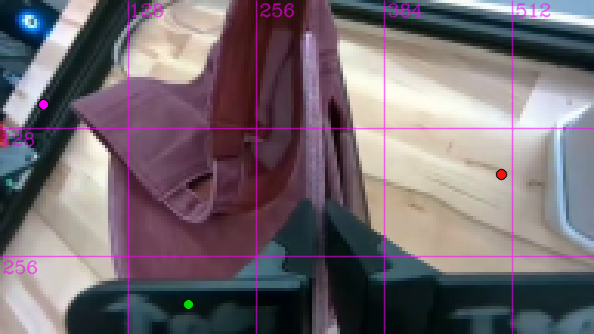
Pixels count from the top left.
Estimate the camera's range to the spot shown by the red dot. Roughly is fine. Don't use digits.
two hundred fifteen millimetres

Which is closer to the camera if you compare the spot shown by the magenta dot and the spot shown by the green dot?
the spot shown by the green dot

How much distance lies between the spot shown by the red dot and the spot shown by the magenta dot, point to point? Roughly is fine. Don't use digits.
five hundred thirty-three millimetres

